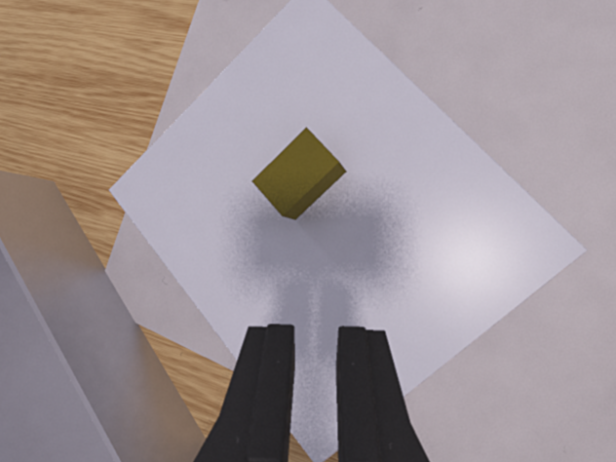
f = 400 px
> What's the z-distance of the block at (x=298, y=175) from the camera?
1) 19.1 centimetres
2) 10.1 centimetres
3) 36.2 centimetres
1
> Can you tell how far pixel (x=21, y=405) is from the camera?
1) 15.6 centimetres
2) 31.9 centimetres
2
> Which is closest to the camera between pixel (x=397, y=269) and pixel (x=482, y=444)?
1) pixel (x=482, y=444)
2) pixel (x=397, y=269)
2
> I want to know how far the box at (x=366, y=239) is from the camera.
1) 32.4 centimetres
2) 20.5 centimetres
2
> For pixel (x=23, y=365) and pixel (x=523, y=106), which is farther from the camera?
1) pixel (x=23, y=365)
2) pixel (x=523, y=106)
1
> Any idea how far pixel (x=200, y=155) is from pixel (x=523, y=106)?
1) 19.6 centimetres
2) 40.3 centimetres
1
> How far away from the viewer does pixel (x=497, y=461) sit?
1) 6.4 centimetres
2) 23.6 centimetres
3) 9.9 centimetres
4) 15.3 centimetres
2
